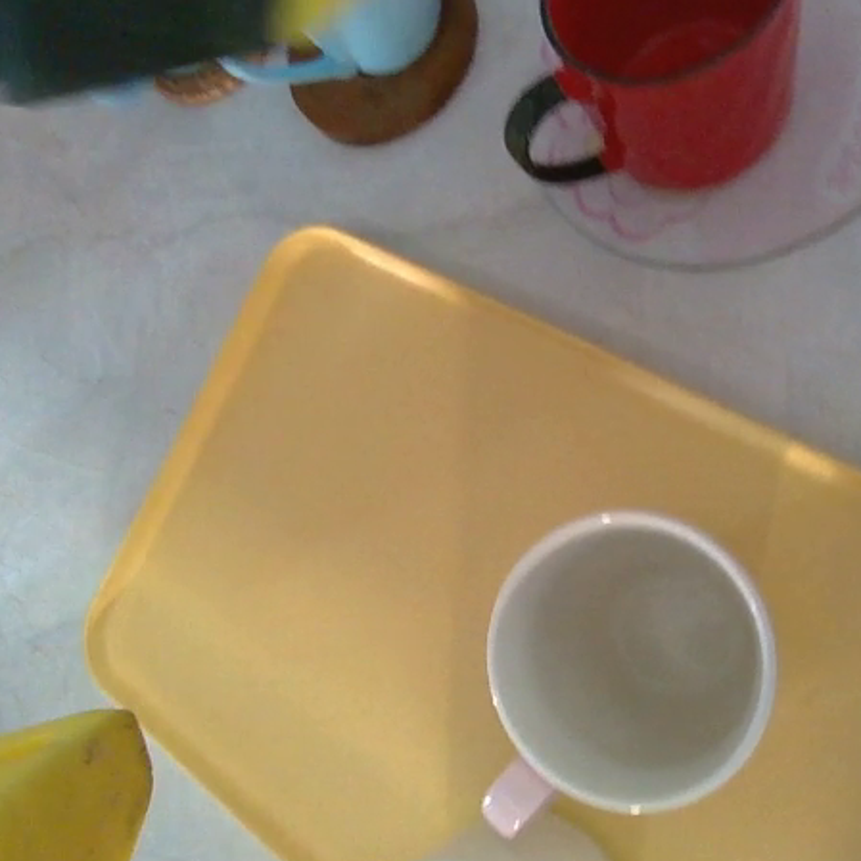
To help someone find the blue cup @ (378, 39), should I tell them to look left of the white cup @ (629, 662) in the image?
yes

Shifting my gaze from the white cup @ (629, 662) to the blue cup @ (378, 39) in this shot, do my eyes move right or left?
left

